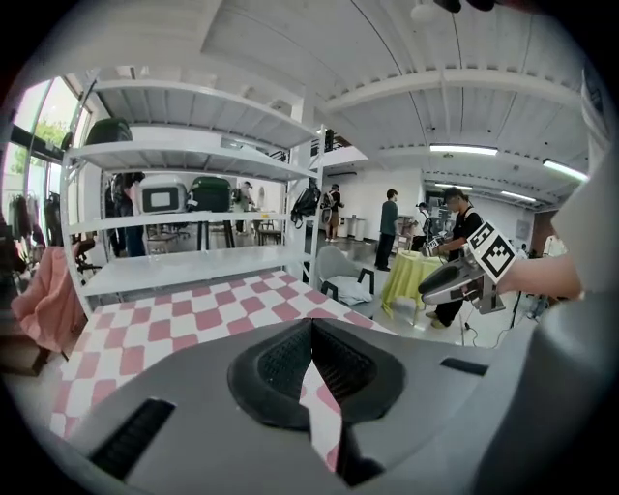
How far into the scene is the surface at 302,176, counting from the camera (metres)? Digits only.
1.36

The tablecloth at 193,310 — depth (metres)? Digits only.
0.35

Let me know whether the surface at 325,296 is farther from the camera than 0.3 m.
Yes.

Depth of the surface at 277,170 from the viewer (metres)? Digits only.
1.21

Which is further off, the surface at 338,274 or the surface at 419,316?
surface at 419,316

I want to know how far the surface at 397,309 is from the camera. Measure in metres. Digits only.
1.68

